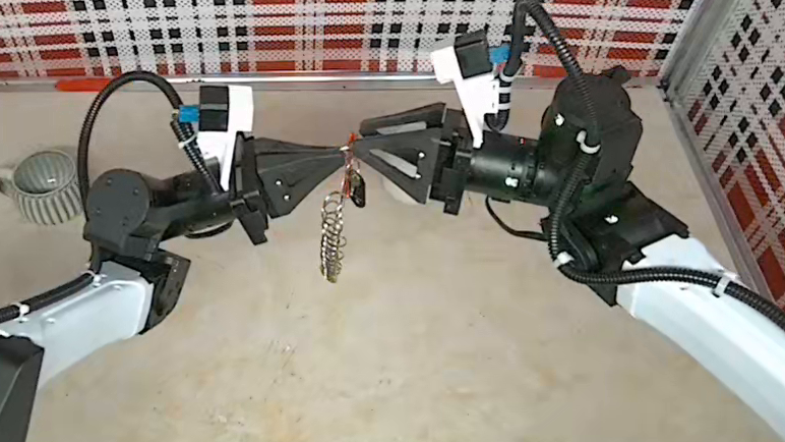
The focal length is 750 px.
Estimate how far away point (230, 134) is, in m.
0.64
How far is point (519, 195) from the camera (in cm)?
64.9
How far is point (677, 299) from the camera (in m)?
0.53
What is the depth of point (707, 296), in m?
0.52
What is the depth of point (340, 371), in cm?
92.1
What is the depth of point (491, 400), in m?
0.90
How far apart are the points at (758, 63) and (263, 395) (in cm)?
83.8
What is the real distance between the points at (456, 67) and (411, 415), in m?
0.47
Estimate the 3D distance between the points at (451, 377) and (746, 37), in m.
0.67
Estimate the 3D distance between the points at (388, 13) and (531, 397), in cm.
62.1
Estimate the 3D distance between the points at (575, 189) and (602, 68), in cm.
77.1
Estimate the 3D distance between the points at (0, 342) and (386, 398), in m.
0.55
